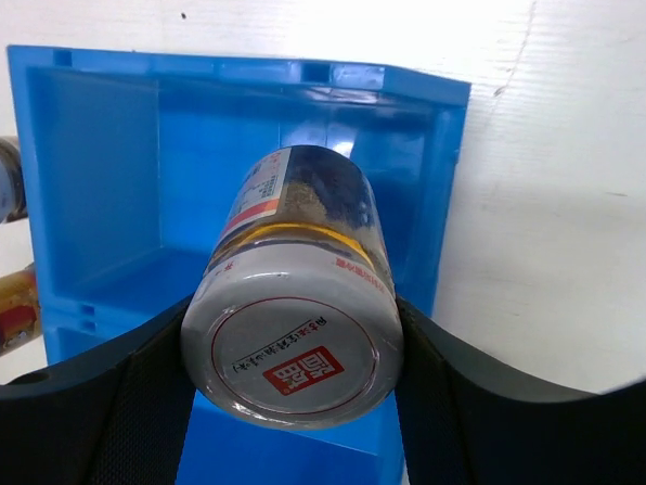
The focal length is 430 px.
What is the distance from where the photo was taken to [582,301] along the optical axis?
0.28 metres

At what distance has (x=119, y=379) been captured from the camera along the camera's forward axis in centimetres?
8.1

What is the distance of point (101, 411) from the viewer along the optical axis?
7.4 centimetres

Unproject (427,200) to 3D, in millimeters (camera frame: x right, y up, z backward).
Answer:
(59, 24, -241)

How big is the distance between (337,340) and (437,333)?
2.5 cm

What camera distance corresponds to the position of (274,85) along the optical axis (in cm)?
19.3

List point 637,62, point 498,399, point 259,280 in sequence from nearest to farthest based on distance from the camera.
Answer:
point 498,399
point 259,280
point 637,62

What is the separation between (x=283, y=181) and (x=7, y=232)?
1.285 feet

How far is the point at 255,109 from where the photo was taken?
0.31 meters

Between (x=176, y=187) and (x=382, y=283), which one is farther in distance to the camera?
(x=176, y=187)

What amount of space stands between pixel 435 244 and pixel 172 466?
0.18m

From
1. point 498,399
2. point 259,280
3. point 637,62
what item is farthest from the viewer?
point 637,62

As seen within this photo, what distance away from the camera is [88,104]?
0.858ft

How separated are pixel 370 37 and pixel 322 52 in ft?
0.11

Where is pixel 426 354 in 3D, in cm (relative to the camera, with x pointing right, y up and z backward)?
(2.4, -2.6, -9.7)

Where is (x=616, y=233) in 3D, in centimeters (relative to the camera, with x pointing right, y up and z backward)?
(18.5, 0.5, -26.9)

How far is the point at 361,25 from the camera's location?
277 mm

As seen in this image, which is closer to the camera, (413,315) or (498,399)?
(498,399)

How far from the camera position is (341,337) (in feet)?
0.35

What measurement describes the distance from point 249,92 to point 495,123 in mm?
167

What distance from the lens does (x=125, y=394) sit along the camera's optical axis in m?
0.08

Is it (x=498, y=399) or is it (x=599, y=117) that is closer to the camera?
(x=498, y=399)

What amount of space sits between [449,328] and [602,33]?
205mm
